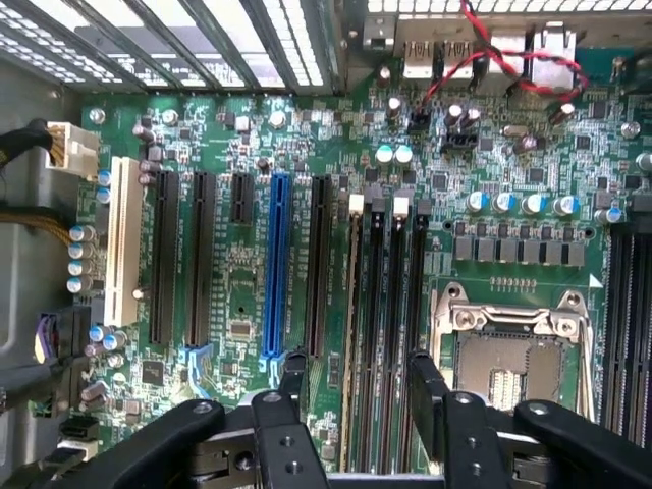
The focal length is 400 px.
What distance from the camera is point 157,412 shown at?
0.215 meters

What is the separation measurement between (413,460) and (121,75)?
0.784 ft

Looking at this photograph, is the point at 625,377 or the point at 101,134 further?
the point at 101,134

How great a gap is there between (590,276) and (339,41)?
0.522 feet

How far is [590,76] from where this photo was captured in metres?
0.188

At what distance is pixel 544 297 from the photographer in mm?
193

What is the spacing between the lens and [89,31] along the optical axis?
15.3cm

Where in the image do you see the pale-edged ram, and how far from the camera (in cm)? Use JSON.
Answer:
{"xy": [355, 327], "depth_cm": 20.1}

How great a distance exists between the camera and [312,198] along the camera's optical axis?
0.197 m

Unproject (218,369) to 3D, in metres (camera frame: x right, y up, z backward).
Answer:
(-0.056, -0.064, -0.212)

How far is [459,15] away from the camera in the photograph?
0.162m

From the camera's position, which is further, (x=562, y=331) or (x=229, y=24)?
(x=562, y=331)

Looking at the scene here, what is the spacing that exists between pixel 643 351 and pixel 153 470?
0.698 feet

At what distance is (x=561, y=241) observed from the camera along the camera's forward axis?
0.191 meters

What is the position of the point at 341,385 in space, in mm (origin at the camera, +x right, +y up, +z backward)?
(8, -69, -204)

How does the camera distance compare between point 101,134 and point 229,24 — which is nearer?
point 229,24

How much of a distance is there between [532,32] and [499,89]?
27 millimetres

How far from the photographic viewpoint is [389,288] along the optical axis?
0.199 meters
